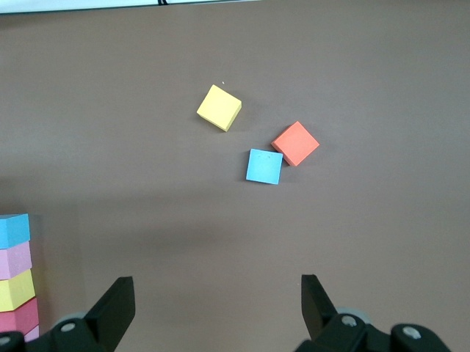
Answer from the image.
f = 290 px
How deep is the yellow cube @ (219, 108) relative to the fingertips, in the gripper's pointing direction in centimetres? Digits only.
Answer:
37.9
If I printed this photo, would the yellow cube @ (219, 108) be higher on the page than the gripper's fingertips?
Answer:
yes
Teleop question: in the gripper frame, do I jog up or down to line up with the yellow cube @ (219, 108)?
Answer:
up
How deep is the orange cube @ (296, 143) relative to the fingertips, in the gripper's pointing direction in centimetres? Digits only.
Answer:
37.3
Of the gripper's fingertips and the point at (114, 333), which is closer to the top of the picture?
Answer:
the gripper's fingertips
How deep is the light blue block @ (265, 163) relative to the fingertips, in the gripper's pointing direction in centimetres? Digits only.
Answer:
37.4
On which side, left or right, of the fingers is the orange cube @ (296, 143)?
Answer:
right
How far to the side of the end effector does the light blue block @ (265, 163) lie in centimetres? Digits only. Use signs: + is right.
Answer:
6.8
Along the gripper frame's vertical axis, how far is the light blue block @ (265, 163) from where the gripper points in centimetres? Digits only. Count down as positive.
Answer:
-4.3
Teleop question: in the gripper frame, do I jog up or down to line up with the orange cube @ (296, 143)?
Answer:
up
